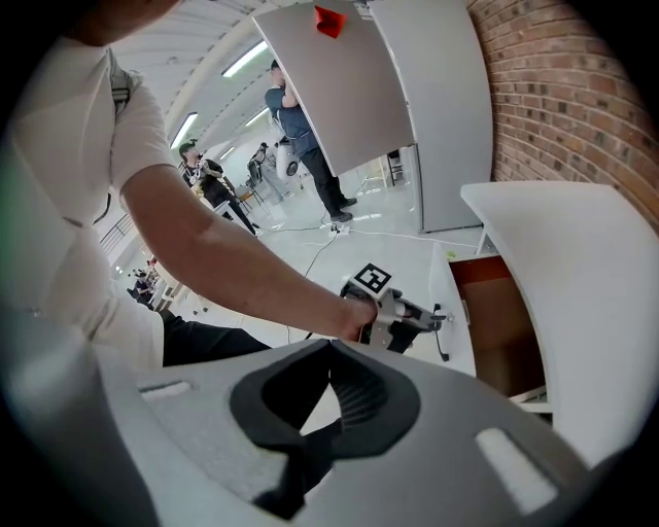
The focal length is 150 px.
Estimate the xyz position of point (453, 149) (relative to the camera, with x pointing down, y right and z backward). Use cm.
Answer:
(-66.0, 72.9, -64.3)

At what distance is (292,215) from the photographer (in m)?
2.462

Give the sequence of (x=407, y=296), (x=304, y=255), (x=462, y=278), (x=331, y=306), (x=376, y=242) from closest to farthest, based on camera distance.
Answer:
1. (x=331, y=306)
2. (x=462, y=278)
3. (x=407, y=296)
4. (x=376, y=242)
5. (x=304, y=255)

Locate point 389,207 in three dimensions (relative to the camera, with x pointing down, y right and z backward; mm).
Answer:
(-598, 661, -1578)

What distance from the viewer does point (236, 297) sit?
0.183m

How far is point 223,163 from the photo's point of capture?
544.5 cm

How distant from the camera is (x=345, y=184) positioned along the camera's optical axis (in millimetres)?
2428

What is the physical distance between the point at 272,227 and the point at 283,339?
1.901 meters

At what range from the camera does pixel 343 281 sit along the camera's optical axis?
1192mm

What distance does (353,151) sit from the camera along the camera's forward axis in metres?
0.647

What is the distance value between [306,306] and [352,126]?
784 mm

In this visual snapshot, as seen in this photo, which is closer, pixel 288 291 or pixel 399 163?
pixel 288 291

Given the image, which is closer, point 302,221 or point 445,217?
point 445,217

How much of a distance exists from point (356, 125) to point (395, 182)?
1.608 meters

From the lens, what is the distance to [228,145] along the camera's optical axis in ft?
16.172

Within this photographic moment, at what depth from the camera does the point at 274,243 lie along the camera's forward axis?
2081 mm

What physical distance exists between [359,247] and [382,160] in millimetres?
1325

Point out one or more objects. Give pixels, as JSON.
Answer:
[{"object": "open drawer", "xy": [505, 320]}]
